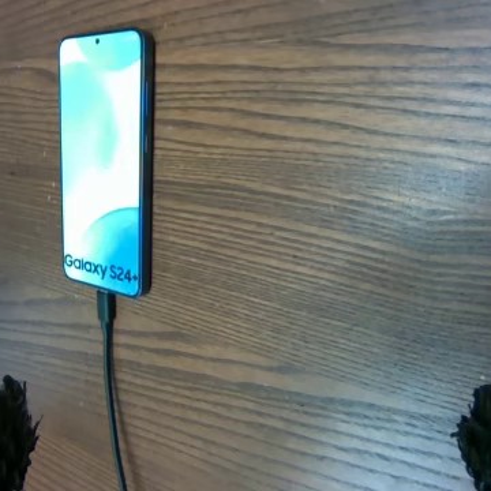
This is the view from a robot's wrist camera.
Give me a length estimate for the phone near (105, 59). about 155 mm
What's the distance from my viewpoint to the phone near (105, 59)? about 258 mm
